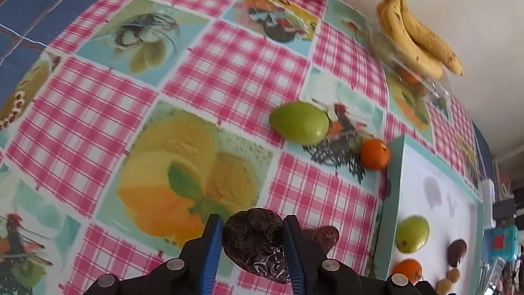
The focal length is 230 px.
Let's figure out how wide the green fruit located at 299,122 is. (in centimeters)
4.8 cm
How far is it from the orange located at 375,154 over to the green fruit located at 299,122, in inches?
3.6 in
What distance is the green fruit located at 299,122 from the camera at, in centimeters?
18.5 cm
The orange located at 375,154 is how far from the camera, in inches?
8.2 in
